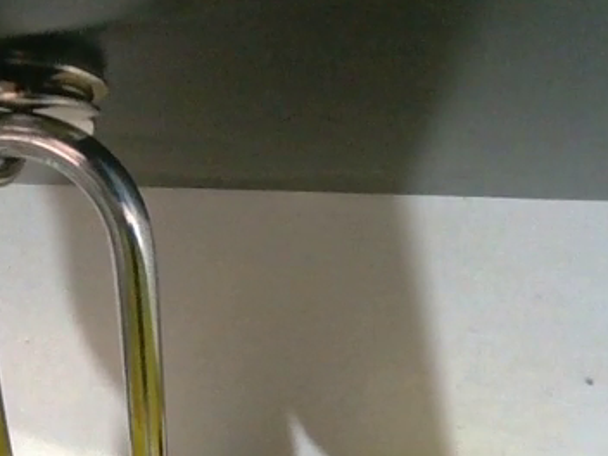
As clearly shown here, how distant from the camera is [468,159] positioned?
8.0 centimetres

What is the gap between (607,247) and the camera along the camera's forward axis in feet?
0.30

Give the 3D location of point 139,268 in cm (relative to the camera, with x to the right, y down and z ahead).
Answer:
(-1.7, 0.4, 6.7)

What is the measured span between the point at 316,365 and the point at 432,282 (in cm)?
2.2

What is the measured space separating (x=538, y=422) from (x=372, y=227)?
36mm

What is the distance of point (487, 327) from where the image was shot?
0.319ft

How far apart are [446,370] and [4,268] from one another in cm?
9.0

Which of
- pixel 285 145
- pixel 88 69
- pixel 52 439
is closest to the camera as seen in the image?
pixel 88 69

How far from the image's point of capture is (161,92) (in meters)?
0.06

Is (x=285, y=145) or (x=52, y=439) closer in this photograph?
(x=285, y=145)

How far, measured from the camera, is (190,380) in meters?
0.11

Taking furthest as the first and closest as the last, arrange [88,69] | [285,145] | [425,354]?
[425,354] → [285,145] → [88,69]

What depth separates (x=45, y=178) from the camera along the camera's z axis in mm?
127

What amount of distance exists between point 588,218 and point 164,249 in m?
0.07

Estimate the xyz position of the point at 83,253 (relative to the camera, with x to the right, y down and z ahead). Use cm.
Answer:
(-4.2, 0.5, 12.6)

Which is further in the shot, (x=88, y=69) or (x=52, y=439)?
(x=52, y=439)

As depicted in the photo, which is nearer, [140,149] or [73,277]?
[140,149]

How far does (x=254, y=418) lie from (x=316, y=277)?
0.083 feet

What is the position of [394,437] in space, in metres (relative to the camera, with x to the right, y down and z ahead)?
(0.013, 0.031, 0.100)

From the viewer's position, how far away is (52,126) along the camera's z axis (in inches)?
2.49

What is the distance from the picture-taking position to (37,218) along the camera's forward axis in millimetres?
132

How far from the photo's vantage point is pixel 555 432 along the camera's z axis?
0.09 m

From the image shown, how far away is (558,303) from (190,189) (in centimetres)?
6.2
